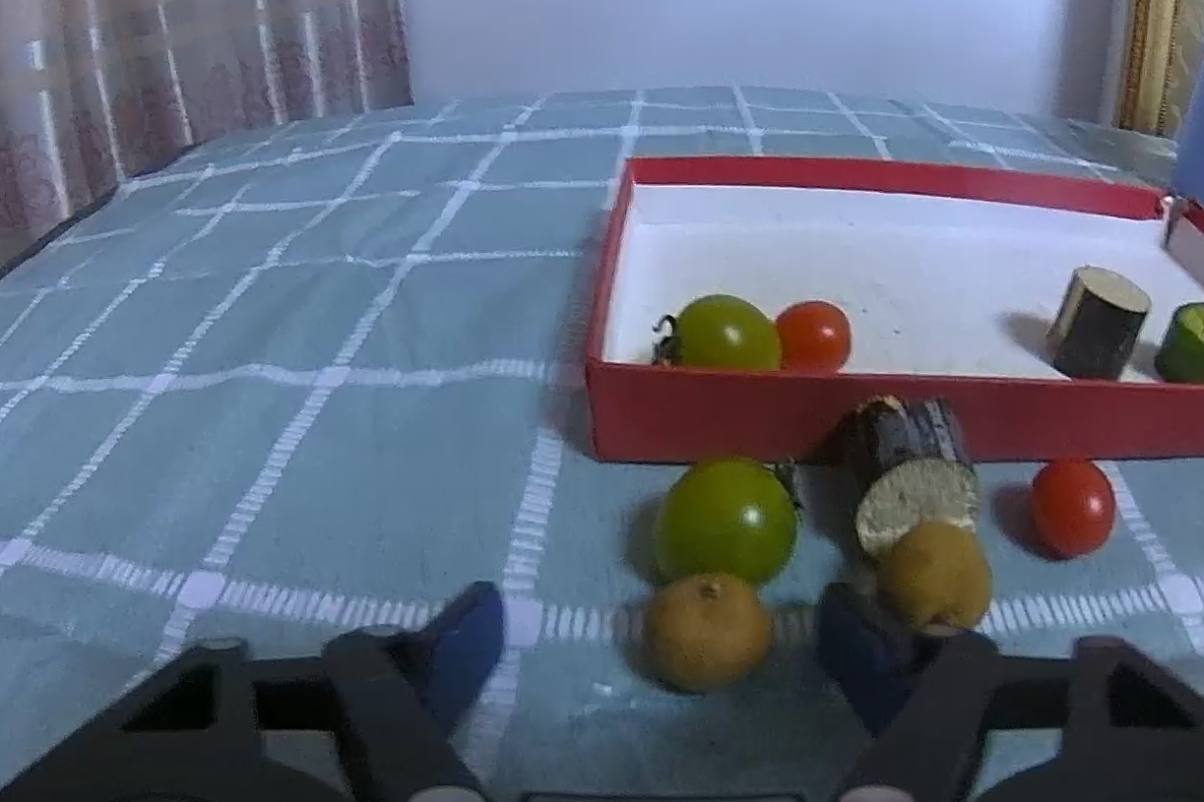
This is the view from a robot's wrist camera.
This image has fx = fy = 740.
grip width for the brown fruit at pixel (708, 623): 1 inch
closer to viewer the brown fruit at pixel (708, 623) vs the red tomato at pixel (1074, 499): the brown fruit
the green tomato at pixel (729, 517) camera depth: 6 inches
